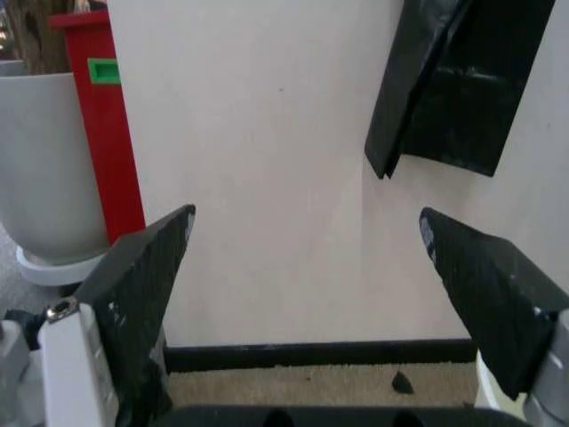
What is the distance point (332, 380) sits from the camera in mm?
663

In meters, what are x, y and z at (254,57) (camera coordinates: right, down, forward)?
(-0.046, -0.196, 0.476)

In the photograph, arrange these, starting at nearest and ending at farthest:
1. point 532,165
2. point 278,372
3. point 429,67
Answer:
point 429,67
point 532,165
point 278,372

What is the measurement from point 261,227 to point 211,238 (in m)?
0.108

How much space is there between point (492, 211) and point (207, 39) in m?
0.600

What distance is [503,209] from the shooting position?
57.7cm

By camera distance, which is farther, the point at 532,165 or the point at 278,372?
the point at 278,372

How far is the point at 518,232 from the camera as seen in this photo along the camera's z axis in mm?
593

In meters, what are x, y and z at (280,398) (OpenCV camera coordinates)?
(-0.004, 0.311, 0.640)

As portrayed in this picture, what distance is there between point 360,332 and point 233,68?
511 millimetres

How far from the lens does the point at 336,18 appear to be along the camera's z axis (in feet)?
1.498

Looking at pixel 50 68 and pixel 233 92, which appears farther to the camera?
pixel 50 68

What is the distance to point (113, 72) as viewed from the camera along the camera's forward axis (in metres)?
0.608

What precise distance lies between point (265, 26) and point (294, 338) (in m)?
0.502

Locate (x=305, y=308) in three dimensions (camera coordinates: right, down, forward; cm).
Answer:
(5.3, 16.0, 65.1)

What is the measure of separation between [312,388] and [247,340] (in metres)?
0.171

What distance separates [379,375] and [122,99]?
2.449 feet

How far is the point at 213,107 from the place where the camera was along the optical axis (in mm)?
504

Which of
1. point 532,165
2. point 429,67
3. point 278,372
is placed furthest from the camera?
point 278,372

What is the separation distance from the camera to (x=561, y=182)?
1.822ft

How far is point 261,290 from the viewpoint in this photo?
63.5 centimetres

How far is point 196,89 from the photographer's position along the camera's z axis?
495 mm

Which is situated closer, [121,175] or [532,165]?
[532,165]
